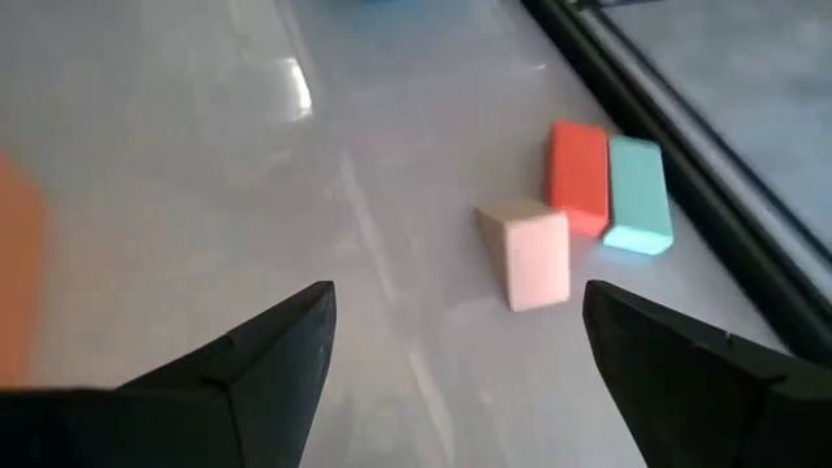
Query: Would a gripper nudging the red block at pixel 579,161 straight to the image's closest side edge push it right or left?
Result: Right.
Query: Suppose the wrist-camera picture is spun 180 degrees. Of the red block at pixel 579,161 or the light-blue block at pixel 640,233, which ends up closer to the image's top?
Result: The light-blue block.
